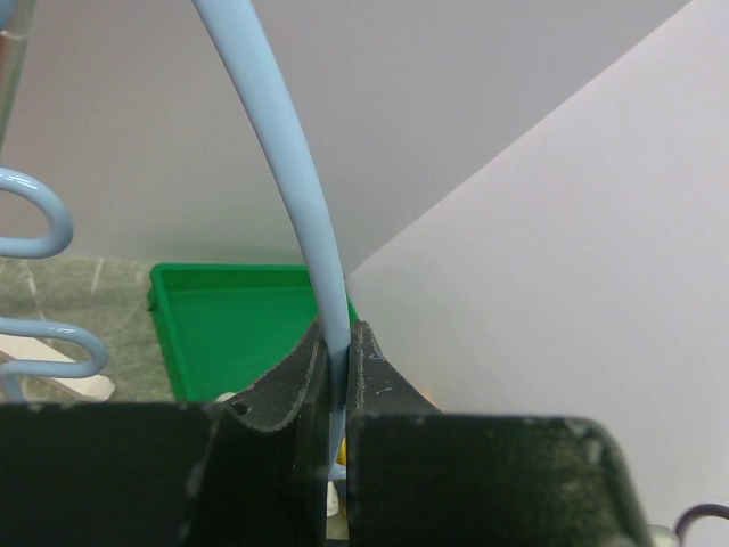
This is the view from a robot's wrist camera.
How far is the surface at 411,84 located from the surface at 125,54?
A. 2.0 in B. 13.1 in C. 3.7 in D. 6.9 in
B
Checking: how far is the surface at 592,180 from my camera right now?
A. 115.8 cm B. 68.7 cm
B
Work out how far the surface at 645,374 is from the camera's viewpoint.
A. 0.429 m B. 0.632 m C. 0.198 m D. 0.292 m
B
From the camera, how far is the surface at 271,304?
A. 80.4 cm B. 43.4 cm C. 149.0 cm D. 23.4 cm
A
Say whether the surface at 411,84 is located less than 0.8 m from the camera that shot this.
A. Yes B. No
A
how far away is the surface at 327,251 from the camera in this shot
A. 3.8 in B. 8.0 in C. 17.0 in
A
